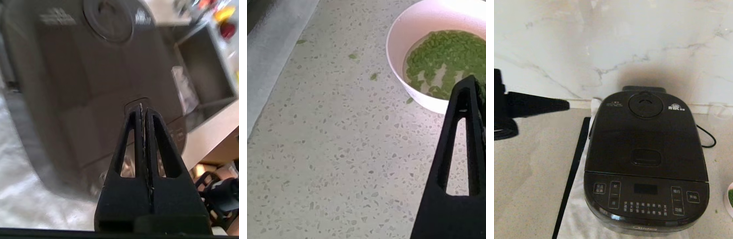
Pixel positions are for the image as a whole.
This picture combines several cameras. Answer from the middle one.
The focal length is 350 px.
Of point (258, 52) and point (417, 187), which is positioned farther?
point (258, 52)

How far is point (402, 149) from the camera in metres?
0.318

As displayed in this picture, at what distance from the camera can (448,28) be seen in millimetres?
336

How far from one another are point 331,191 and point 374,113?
79 millimetres

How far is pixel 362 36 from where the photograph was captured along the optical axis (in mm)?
384

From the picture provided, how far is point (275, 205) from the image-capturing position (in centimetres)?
31.9

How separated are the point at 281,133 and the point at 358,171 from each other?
0.264 ft

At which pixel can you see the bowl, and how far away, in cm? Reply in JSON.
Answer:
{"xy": [453, 50], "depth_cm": 33.3}

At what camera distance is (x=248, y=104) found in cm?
36.7

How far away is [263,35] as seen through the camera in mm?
402

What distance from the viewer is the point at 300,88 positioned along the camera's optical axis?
14.47 inches

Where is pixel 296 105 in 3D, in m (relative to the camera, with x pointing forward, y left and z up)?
(0.359, 0.063, 0.014)

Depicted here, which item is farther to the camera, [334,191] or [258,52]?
[258,52]

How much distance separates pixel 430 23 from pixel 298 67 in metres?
0.141

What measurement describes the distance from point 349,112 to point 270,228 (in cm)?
11.7

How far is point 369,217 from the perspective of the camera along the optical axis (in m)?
0.299

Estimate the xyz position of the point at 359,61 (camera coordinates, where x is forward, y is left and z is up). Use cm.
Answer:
(37.0, 0.6, 6.0)
